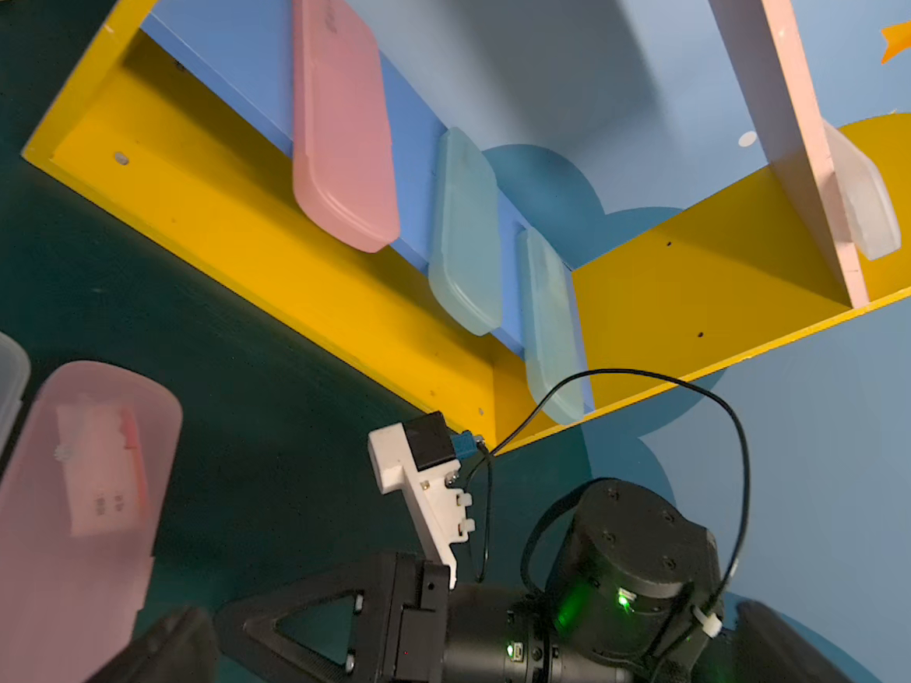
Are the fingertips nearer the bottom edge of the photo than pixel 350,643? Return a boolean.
False
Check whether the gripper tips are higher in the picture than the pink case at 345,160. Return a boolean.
False
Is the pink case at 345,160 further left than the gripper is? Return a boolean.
True
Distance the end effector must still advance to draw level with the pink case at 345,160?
~270 mm
